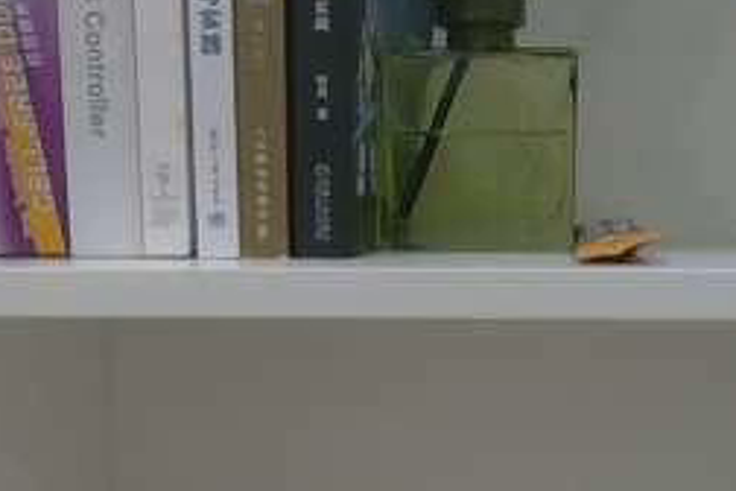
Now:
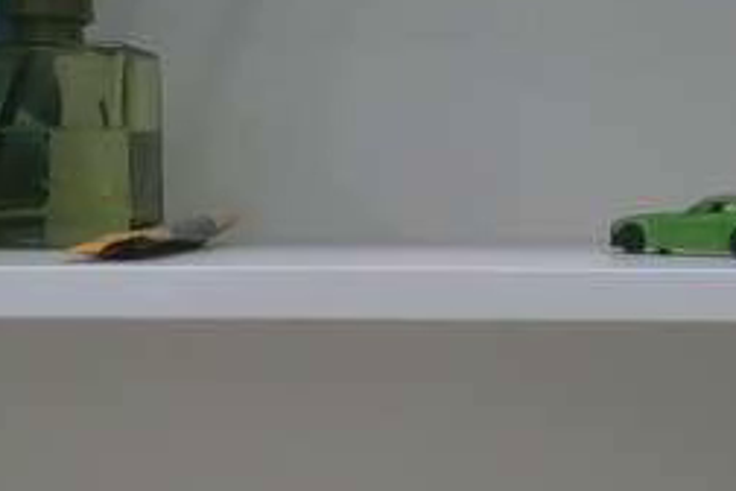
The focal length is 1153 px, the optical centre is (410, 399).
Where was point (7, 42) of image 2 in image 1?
[443, 47]
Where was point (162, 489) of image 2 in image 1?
[502, 487]
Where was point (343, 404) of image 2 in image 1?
[687, 403]
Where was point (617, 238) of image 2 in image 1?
out of view
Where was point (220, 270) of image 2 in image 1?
out of view
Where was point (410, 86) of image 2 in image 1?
out of view
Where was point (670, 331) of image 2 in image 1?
out of view
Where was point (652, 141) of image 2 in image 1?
out of view
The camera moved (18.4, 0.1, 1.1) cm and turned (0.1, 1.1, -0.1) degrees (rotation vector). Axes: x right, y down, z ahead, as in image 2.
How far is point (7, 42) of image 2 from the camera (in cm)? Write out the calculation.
In image 1: (443, 47)
Lens distortion: small
Without the rotation = (443, 47) rotated by (-0.1, -1.1, 0.1) degrees = (421, 49)
Disparity in x = 421 - 7 = 414 px
Pixels from centre = 421 - 410 = 11 px
Depth = (focal length × move right - pixels from centre × move ahead) / disparity = (1153 × 18.4 - 11 × 1.1) / 414 = (21215.2 - 12.1) / 414 = 21203.1 / 414 = 51.2 cm
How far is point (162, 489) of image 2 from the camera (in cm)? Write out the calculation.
In image 1: (502, 487)
Lens distortion: small
Without the rotation = (502, 487) rotated by (-0.1, -1.1, 0.1) degrees = (480, 489)
Disparity in x = 480 - 162 = 318 px
Pixels from centre = 480 - 410 = 70 px
Depth = (focal length × move right - pixels from centre × move ahead) / disparity = (1153 × 18.4 - 70 × 1.1) / 318 = (21215.2 - 77) / 318 = 21138.2 / 318 = 66.5 cm
